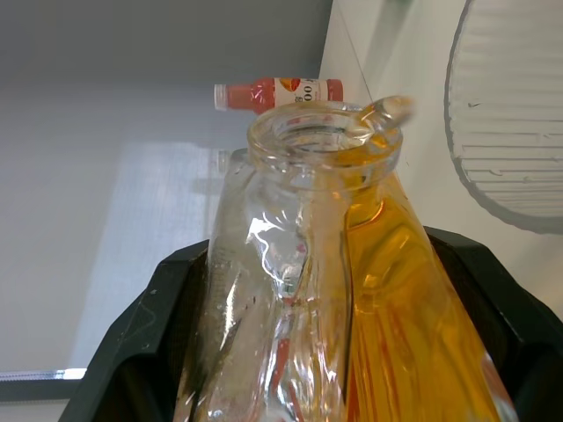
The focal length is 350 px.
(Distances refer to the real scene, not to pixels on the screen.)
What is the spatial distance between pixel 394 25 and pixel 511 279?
1.147 ft

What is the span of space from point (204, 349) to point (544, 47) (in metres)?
0.110

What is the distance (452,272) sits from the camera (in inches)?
2.92

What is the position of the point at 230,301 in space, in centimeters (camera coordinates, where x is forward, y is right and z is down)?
(6.9, -1.0, 1.8)

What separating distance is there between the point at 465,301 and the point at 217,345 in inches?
1.96

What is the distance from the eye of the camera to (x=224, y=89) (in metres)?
0.532

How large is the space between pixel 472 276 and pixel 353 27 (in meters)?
0.497

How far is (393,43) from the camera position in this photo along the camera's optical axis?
34.9 cm

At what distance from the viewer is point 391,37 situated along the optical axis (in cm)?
35.7

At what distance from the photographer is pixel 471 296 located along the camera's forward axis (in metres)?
0.068

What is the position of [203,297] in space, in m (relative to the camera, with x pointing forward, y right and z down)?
(0.073, -0.016, 0.018)

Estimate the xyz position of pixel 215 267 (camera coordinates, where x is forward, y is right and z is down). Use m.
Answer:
(0.076, -0.014, 0.012)

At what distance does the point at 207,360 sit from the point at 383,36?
40.3 cm

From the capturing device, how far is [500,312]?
62 mm

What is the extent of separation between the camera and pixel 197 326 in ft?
0.227

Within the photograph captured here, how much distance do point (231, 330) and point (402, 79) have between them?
0.328m

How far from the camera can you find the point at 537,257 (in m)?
0.171

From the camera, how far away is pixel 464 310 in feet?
0.224
